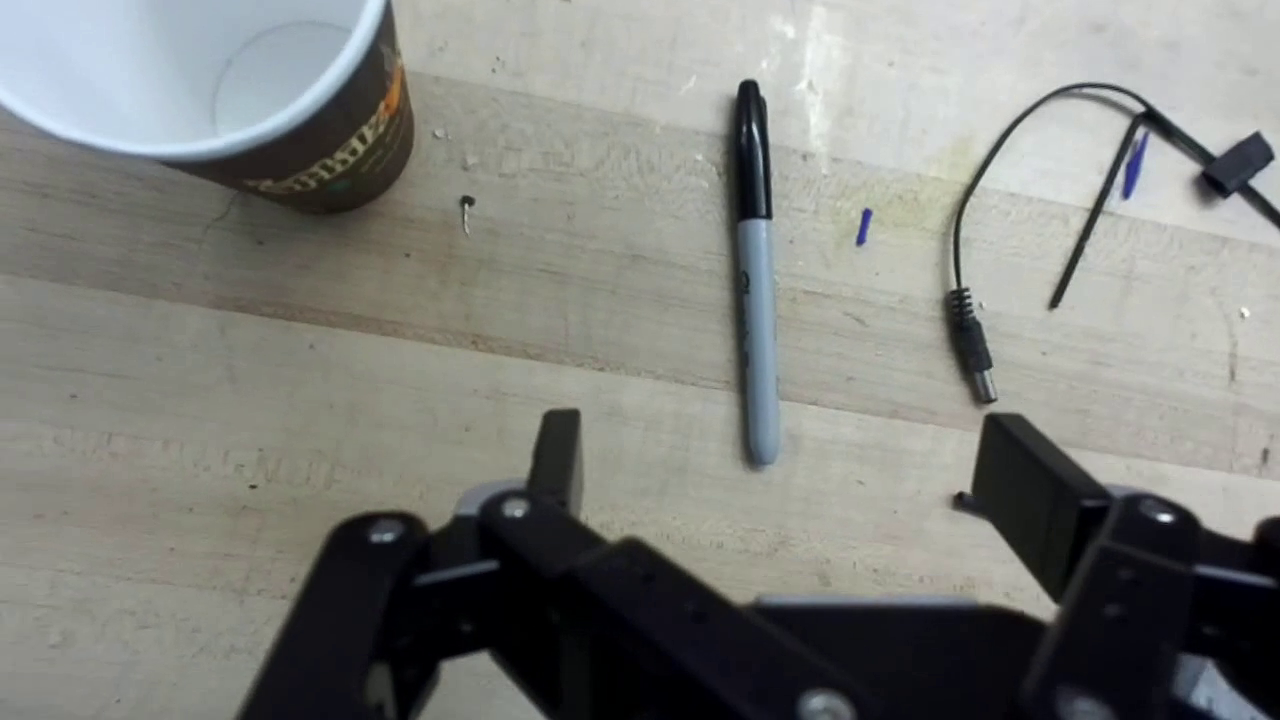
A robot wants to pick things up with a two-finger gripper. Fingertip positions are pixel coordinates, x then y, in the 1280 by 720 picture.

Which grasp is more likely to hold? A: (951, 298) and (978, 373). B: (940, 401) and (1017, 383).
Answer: B

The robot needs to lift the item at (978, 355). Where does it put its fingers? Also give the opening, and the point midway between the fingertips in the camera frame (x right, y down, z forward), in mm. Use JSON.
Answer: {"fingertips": [[929, 347], [1000, 325]], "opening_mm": 30, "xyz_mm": [119, -9, 274]}

